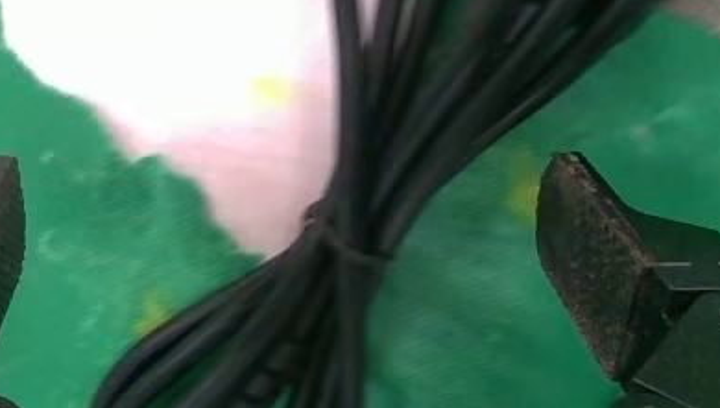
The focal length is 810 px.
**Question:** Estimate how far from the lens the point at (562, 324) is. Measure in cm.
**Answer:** 19.3 cm.

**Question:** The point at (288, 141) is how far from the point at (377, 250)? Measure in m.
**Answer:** 0.033 m.

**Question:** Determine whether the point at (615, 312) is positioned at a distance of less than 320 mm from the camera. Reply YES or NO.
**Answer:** YES.

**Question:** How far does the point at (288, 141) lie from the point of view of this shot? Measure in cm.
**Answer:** 18.9 cm.

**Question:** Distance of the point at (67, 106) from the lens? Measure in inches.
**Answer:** 7.5 in.

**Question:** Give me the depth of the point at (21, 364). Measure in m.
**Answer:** 0.203 m.

